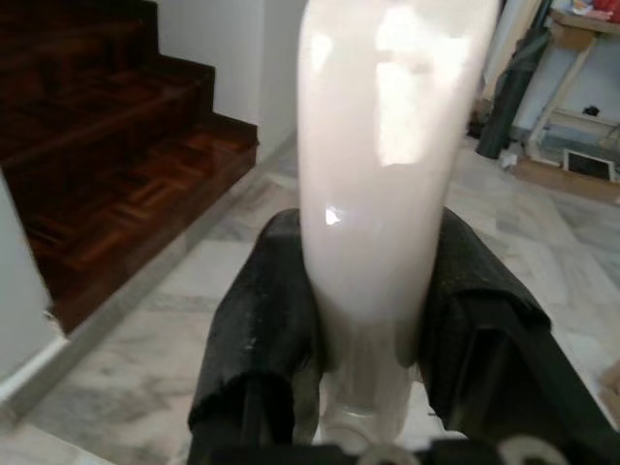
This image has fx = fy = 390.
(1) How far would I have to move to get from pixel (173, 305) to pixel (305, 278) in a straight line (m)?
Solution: About 1.029 meters.
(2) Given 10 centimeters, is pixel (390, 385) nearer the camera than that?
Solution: Yes.
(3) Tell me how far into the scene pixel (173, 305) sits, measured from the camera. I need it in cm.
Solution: About 101.2 centimeters.
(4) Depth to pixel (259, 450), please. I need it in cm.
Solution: About 8.8 centimeters.
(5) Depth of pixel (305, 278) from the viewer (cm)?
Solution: About 6.4 centimeters.
